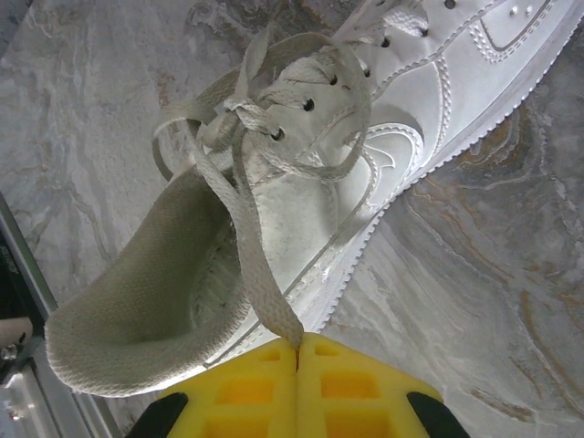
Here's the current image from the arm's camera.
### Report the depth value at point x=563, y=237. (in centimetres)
roughly 15.3 centimetres

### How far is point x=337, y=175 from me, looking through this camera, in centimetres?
roughly 11.5 centimetres

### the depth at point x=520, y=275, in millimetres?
roughly 158 millimetres

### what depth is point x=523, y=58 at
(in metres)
roughly 0.137 metres

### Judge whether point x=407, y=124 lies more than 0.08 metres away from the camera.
yes

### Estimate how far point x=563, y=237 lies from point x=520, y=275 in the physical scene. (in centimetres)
roughly 2.4 centimetres

